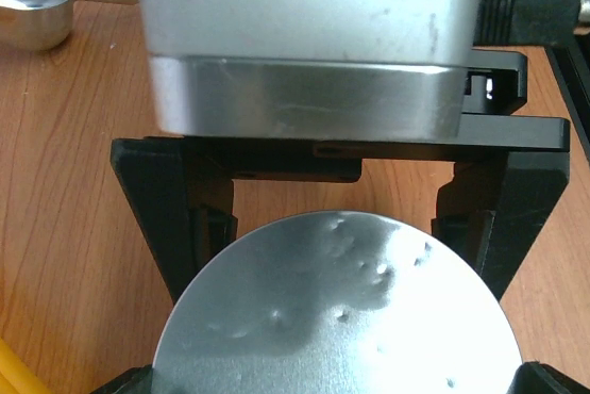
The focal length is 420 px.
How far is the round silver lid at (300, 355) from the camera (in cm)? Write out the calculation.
Physical span ≈ 8.2 cm
Opposite edges: (156, 355), (519, 355)
Span in pixels = 519 − 156 = 363 px
Distance from the camera = focal length × physical span / span in pixels = 420 × 8.2 / 363 = 9.5 cm
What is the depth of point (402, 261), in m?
0.10
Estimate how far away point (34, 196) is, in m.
0.24
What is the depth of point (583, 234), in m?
0.21
